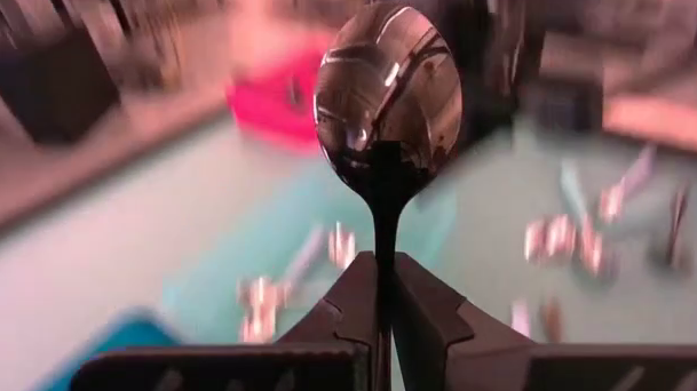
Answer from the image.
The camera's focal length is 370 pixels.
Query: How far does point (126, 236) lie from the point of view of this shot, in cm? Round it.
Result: 45 centimeters.
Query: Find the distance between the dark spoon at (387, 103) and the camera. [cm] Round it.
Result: 9 centimeters.
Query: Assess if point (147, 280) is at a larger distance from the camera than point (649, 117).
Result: No.
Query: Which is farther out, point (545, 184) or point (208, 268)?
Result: Point (545, 184).
